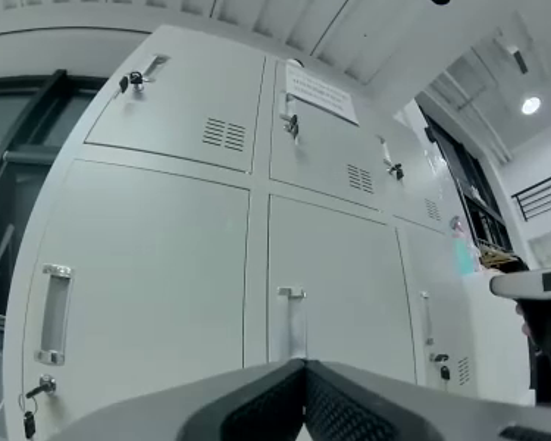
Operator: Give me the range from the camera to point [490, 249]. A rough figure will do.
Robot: 1.56 meters
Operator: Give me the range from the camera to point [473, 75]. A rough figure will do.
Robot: 3.07 meters
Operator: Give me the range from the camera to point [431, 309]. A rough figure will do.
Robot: 0.39 meters
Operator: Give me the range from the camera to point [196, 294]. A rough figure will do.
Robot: 0.25 meters
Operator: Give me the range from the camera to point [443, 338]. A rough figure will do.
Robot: 0.37 meters
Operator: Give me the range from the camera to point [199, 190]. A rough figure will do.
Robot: 0.31 meters
